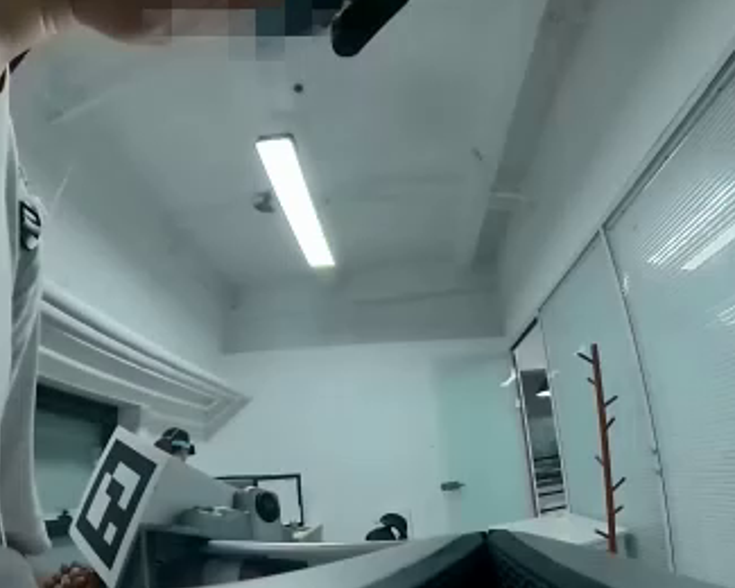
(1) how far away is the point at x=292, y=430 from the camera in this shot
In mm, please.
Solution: 3643 millimeters
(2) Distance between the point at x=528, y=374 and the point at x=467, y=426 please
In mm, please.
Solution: 933 millimeters
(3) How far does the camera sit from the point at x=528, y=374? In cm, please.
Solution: 344.6 centimeters
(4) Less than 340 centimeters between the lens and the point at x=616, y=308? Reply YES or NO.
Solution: YES
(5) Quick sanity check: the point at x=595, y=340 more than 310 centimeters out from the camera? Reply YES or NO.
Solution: NO
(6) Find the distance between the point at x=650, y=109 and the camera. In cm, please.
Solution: 120.0 centimeters
